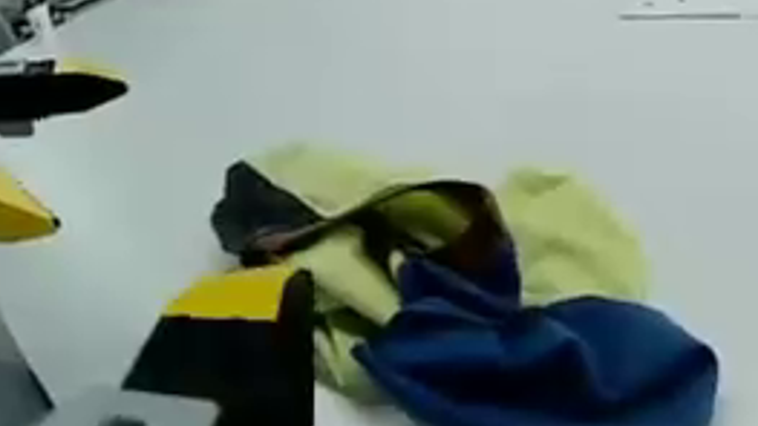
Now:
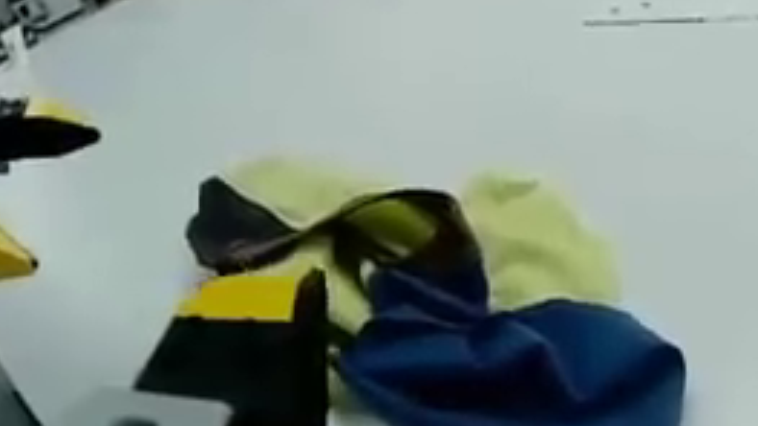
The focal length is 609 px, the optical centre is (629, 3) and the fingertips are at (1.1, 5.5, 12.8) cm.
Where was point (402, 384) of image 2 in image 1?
[428, 377]
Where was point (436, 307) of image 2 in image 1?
[466, 300]
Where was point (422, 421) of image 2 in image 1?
[448, 416]
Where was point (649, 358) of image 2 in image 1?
[682, 357]
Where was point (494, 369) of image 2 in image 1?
[524, 365]
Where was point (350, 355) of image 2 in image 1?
[377, 347]
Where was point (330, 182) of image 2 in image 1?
[359, 171]
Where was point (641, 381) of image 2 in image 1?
[673, 380]
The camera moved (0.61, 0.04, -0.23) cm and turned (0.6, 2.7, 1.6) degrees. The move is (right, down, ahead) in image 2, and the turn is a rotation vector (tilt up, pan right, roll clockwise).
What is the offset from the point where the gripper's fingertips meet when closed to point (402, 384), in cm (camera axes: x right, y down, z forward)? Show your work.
Match in image 1: (428, 377)
Lens distortion: too large to triangulate
Depth by eye ~ 18.2 cm
Right of the camera ~ -8.4 cm
Down from the camera ~ 14.2 cm
From the fingertips = (right, down, depth) - fingertips = (-8.4, 14.2, 18.2) - (1.1, 5.5, 12.8) = (-9.5, 8.7, 5.4) cm
Would the fingertips close on that exact spot? no
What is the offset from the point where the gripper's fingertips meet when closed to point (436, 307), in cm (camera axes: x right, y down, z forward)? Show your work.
Match in image 1: (466, 300)
Lens distortion: too large to triangulate
Depth by eye ~ 21.1 cm
Right of the camera ~ -7.6 cm
Down from the camera ~ 12.1 cm
From the fingertips = (right, down, depth) - fingertips = (-7.6, 12.1, 21.1) - (1.1, 5.5, 12.8) = (-8.7, 6.6, 8.3) cm
Would the fingertips close on that exact spot? no
